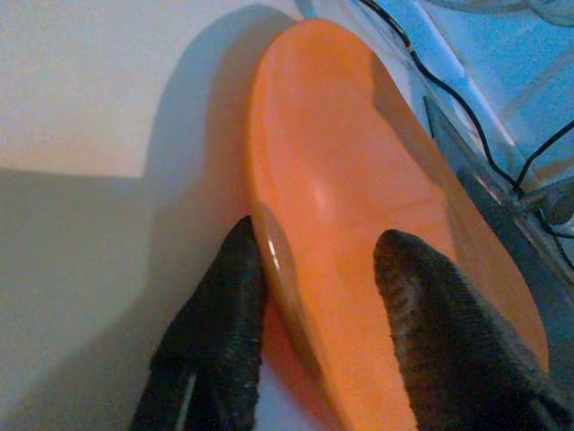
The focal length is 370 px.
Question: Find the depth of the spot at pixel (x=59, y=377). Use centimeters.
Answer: about 6.8 centimeters

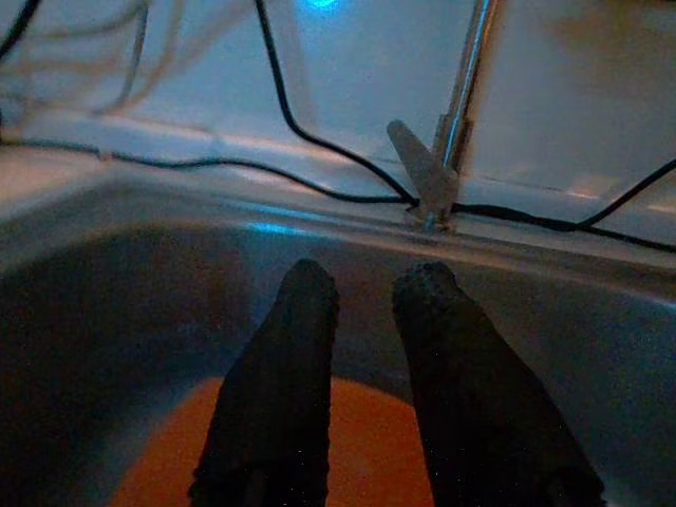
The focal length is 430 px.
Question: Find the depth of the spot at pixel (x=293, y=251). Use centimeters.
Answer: about 32.2 centimeters

